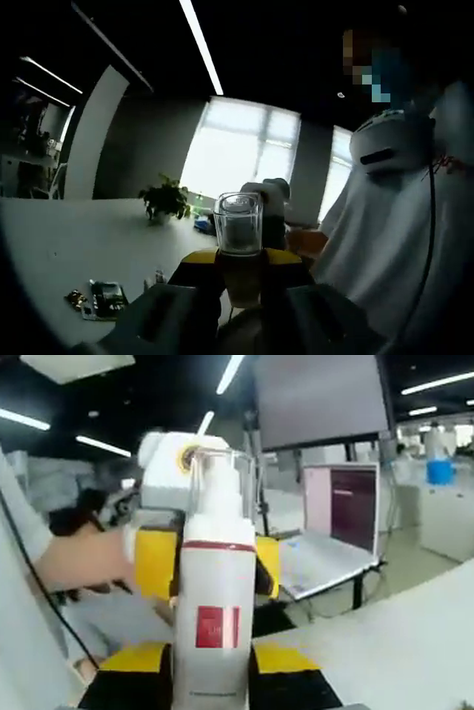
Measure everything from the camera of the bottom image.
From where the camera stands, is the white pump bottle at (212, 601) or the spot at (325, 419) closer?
The white pump bottle at (212, 601)
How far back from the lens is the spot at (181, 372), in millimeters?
3425 mm
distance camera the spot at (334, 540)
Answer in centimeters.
80.5 cm
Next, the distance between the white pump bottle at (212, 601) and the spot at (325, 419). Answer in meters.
0.645 m
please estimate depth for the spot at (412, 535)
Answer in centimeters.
322.3 cm
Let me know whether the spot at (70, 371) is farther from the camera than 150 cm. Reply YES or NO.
YES
